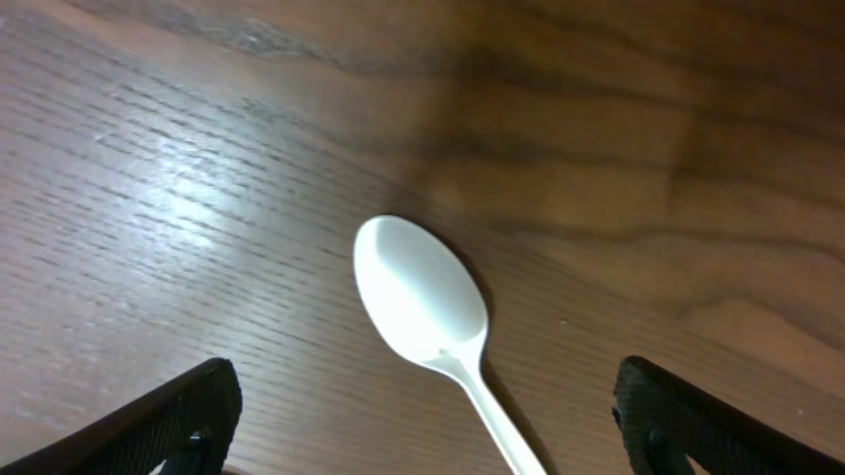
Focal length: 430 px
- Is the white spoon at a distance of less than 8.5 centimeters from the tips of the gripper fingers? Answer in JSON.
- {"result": true}
